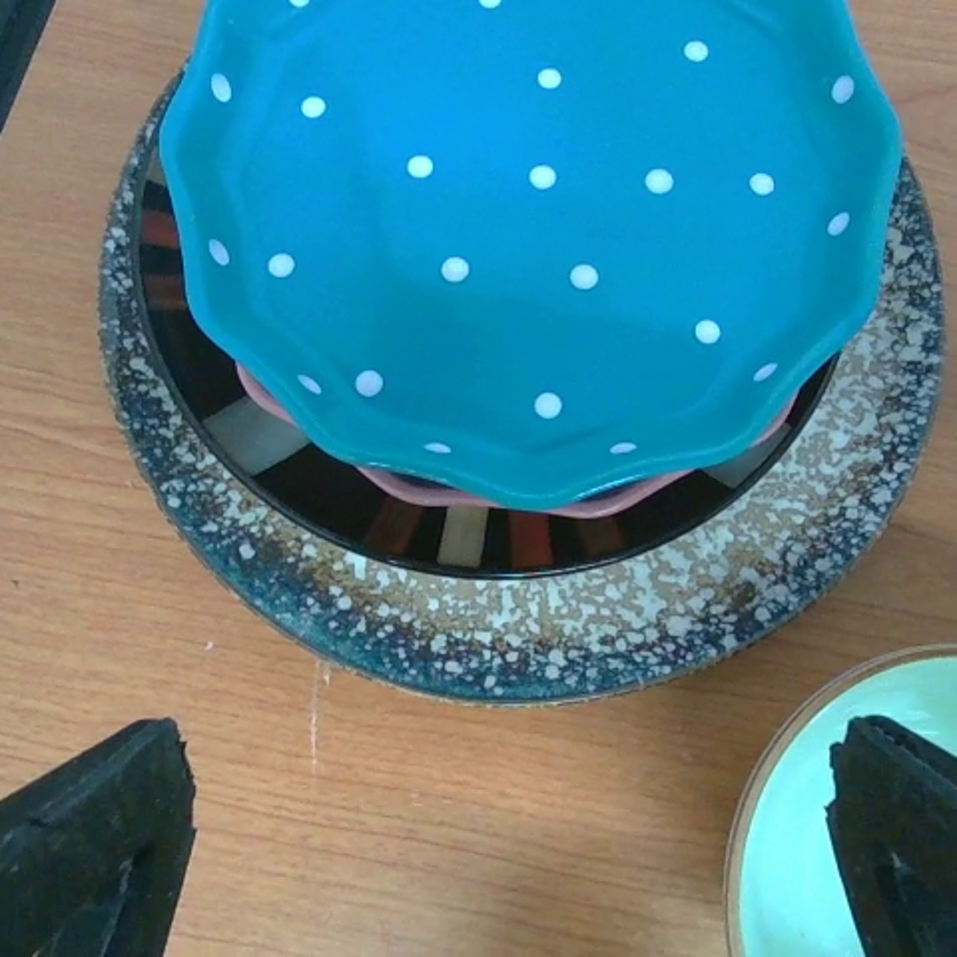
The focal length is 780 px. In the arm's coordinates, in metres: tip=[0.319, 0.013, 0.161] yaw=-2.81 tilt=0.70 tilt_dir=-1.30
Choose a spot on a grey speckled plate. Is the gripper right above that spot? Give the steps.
Grey speckled plate: pixel (646, 619)
Where the gripper would land: (483, 721)
Error right in the picture ~ 0.050 m
Error up in the picture ~ 0.031 m
Picture right, in the arm's axes = (cos(yaw), sin(yaw)) = (cos(-2.81), sin(-2.81)) = (-0.946, -0.326)
Picture up, in the arm's axes = (-sin(yaw), cos(yaw)) = (0.326, -0.946)
Move = error right * picture right + error up * picture up = 0.050 * (-0.946, -0.326) + 0.031 * (0.326, -0.946) = (-0.037, -0.046) m
Target = tip + move = (0.319, 0.013) + (-0.037, -0.046) = (0.282, -0.033) m
Length of the move = sqrt((-0.037)**2 + (-0.046)**2) = 0.059 m
Lined up (within 0.02 m)? 0.059 >= 0.02, so no
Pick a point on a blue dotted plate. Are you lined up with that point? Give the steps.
Blue dotted plate: pixel (531, 250)
Where the gripper would land: (483, 721)
Error right in the picture ~ 0.012 m
Error up in the picture ~ 0.127 m
Picture right, in the arm's axes = (cos(yaw), sin(yaw)) = (cos(-2.81), sin(-2.81)) = (-0.946, -0.326)
Picture up, in the arm's axes = (-sin(yaw), cos(yaw)) = (0.326, -0.946)
Move = error right * picture right + error up * picture up = 0.012 * (-0.946, -0.326) + 0.127 * (0.326, -0.946) = (0.030, -0.124) m
Target = tip + move = (0.319, 0.013) + (0.030, -0.124) = (0.349, -0.111) m
Length of the move = sqrt(0.030**2 + (-0.124)**2) = 0.128 m
Lined up (within 0.02 m)? 0.128 >= 0.02, so no
